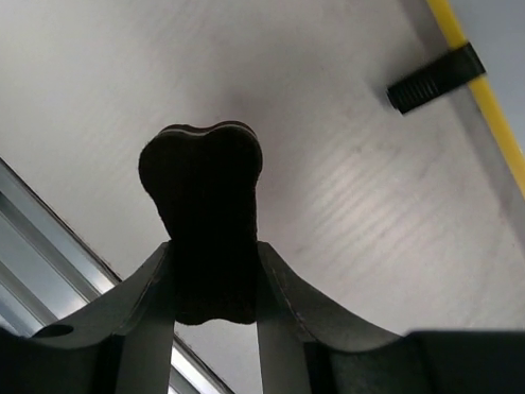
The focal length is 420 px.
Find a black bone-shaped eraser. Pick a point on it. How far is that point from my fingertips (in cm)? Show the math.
Where the fingertips would meet: pixel (214, 254), depth ≈ 14.9 cm
Black bone-shaped eraser: pixel (198, 172), depth ≈ 13.1 cm
Forward = object depth - fingertip depth = 13.1 - 14.9 = -1.8 cm
Right of the fingertips ≈ -0.5 cm
Down from the fingertips ≈ -2.8 cm
Total distance = √(forward² + right² + down²) = √((-1.8)² + (-0.5)² + (-2.8)²) = 3.4 cm
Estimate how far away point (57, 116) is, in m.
0.21
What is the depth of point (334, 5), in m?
0.18
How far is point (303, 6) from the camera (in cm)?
18.0
